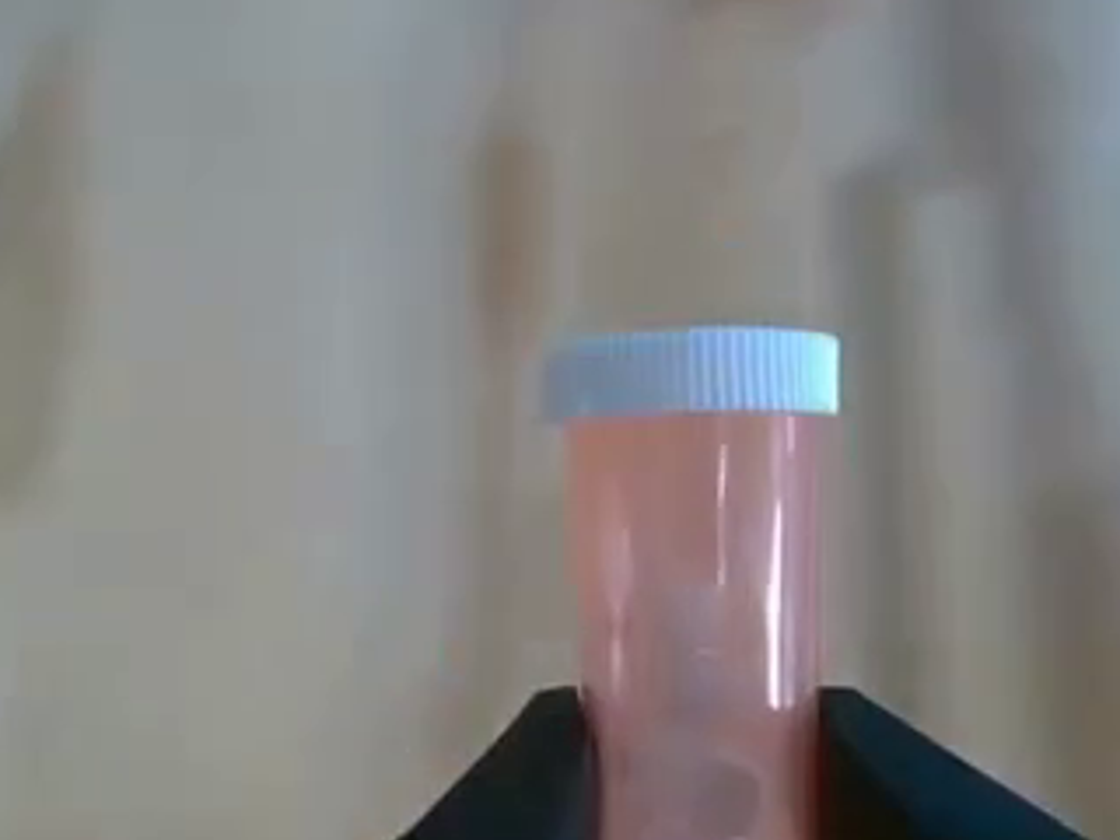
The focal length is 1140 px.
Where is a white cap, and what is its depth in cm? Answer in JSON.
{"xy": [687, 372], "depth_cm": 9.5}
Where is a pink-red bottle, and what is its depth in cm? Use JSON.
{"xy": [691, 579], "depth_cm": 9.5}
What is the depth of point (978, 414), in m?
0.295
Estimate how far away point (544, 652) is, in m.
0.235
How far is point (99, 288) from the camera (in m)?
0.221
